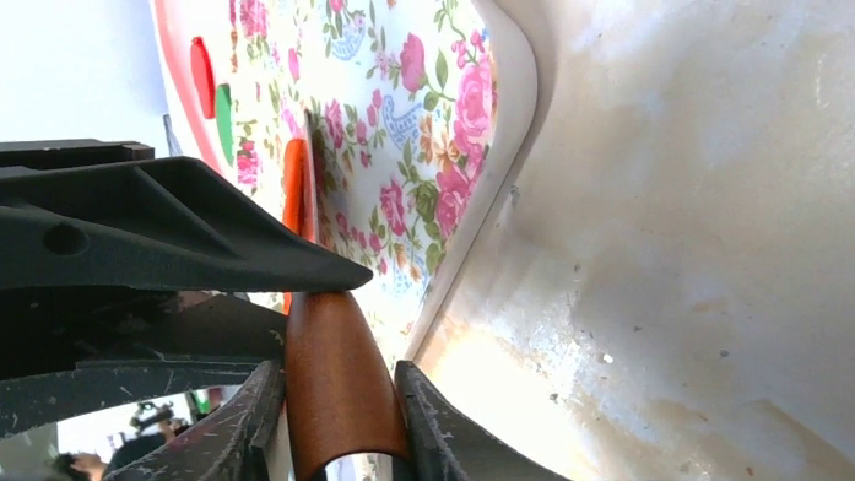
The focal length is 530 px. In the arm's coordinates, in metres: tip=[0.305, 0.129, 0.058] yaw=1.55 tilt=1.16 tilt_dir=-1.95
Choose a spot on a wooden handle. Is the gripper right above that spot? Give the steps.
Wooden handle: at (345, 417)
Spot straight below the gripper: (479, 332)
Error right in the picture ≈ 0.038 m (measured in the arm's xy plane; from this camera angle, the point appears left of the landing spot)
Error up in the picture ≈ 0.023 m (measured in the arm's xy plane; from this camera angle, the point appears below the landing spot)
Picture right, in the arm's axes = (cos(yaw), sin(yaw)) = (cos(1.55), sin(1.55)) = (0.021, 1.000)
Picture up, in the arm's axes = (-sin(yaw), cos(yaw)) = (-1.000, 0.021)
Move = error right × picture right + error up × picture up = 0.038 × (0.021, 1.000) + 0.023 × (-1.000, 0.021) = (-0.022, 0.038) m
New position = tip + move = (0.305, 0.129) + (-0.022, 0.038) = (0.283, 0.167) m
Distance to move = √((-0.022)² + 0.038²) = 0.044 m
Lined up (within 0.02 m)? 0.044 ≥ 0.02, so no
